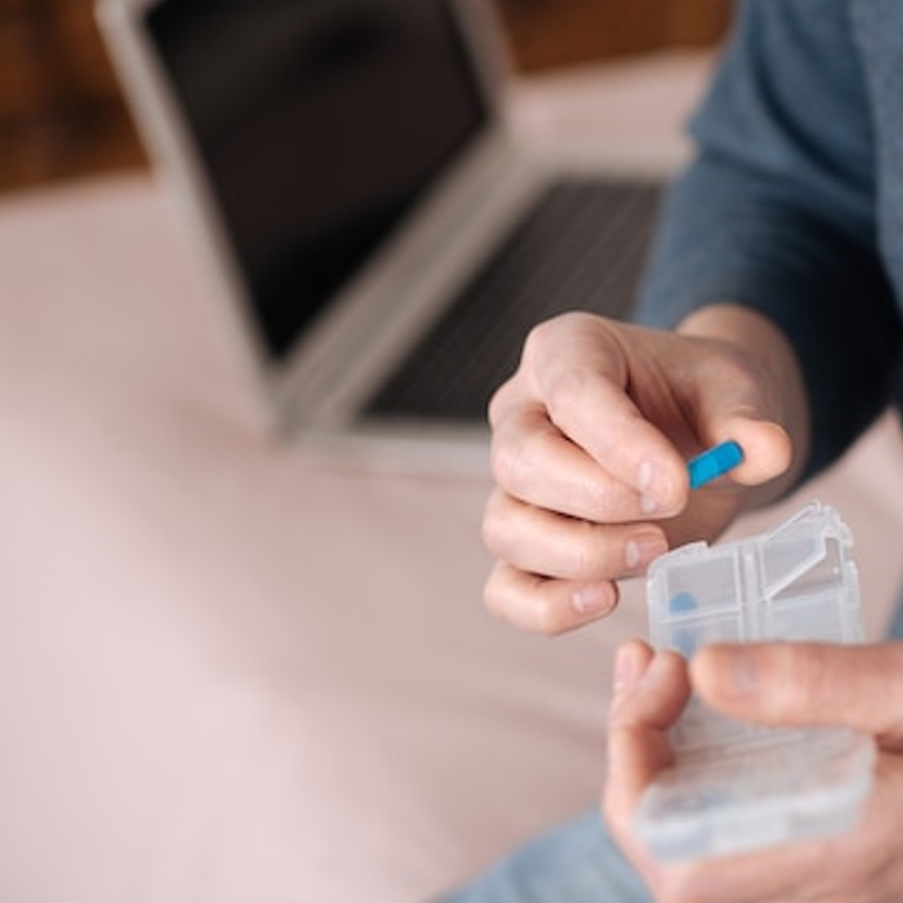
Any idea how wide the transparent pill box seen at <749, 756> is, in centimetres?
7.0 centimetres
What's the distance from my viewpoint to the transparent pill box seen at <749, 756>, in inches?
About 26.2 inches from the camera.
